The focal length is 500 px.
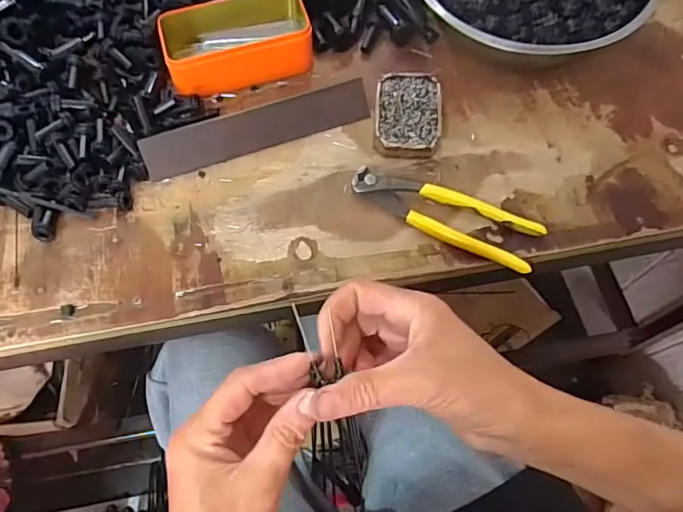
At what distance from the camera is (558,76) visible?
512 mm

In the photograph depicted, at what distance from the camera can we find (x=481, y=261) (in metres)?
0.43

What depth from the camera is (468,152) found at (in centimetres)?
48.2

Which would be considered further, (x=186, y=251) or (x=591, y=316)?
(x=591, y=316)

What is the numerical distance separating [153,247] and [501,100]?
0.36 meters

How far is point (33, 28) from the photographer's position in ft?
1.65

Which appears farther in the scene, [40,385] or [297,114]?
[40,385]

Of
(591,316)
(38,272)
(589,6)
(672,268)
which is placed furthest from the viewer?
(591,316)

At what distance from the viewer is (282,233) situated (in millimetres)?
446

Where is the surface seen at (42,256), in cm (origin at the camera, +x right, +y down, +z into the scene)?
(-26.5, 0.0, 43.1)

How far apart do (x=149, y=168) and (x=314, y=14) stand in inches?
9.17

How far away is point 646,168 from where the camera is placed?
0.47 m

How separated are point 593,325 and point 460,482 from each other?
757 mm

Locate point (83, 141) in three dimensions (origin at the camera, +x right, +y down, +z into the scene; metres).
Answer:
(-0.239, -0.106, 0.456)

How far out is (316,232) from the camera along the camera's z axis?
44.7cm

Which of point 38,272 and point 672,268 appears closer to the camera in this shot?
point 38,272

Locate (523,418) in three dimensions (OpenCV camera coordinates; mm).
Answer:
(92, 83, 259)

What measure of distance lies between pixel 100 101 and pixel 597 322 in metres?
0.99

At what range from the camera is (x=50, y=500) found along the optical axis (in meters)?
0.97

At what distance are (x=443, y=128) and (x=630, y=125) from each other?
0.558 feet

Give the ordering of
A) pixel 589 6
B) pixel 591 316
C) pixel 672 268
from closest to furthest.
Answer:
pixel 589 6
pixel 672 268
pixel 591 316

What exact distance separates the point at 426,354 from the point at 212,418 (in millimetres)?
118

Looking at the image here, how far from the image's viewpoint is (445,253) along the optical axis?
43.4 cm
